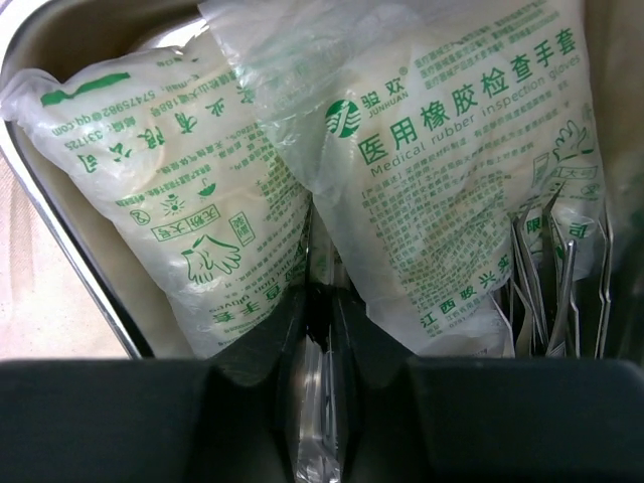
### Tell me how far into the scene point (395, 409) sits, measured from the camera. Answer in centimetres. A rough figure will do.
4 cm

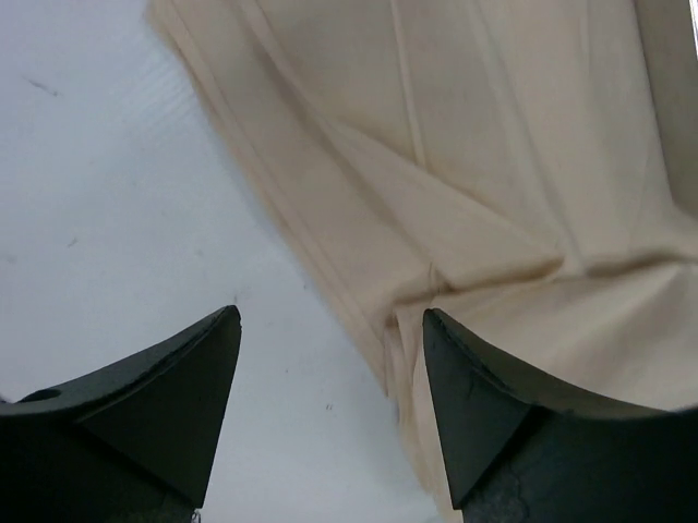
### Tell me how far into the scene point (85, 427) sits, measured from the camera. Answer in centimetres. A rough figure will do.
6 cm

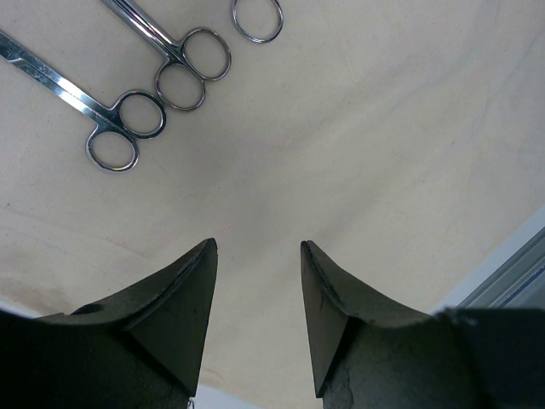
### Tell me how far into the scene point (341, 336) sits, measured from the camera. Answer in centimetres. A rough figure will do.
7 cm

